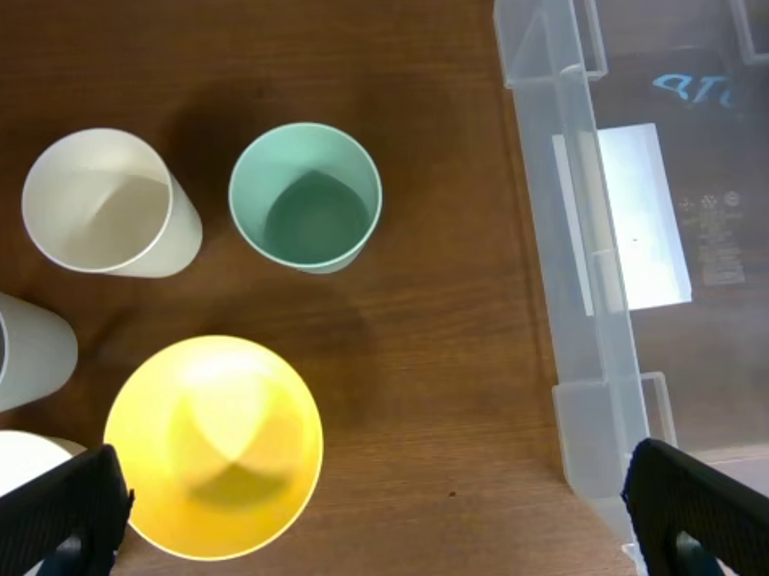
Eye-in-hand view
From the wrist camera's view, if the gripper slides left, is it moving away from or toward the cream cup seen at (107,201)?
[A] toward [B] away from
A
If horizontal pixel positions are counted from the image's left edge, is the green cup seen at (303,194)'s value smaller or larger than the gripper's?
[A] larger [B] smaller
B
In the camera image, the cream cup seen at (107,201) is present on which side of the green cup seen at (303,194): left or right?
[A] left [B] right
A
